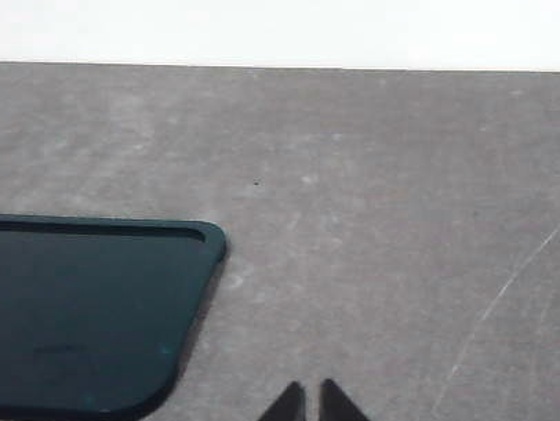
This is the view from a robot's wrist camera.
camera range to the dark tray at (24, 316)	33 cm.
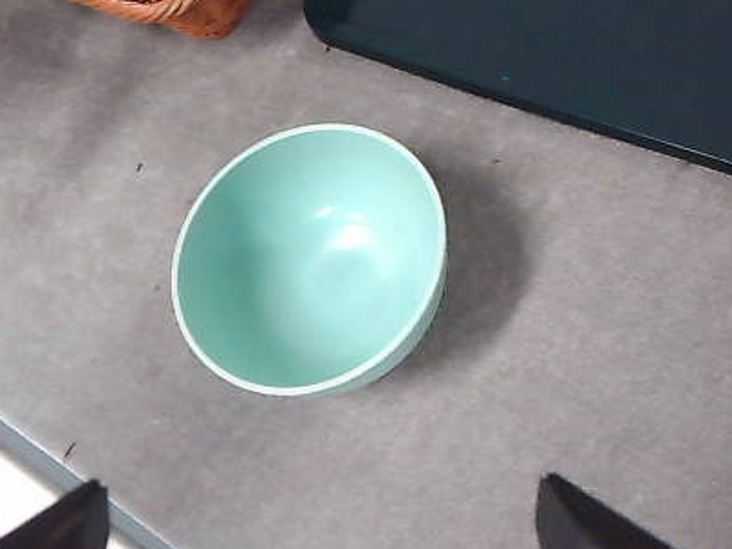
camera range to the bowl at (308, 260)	39 cm.
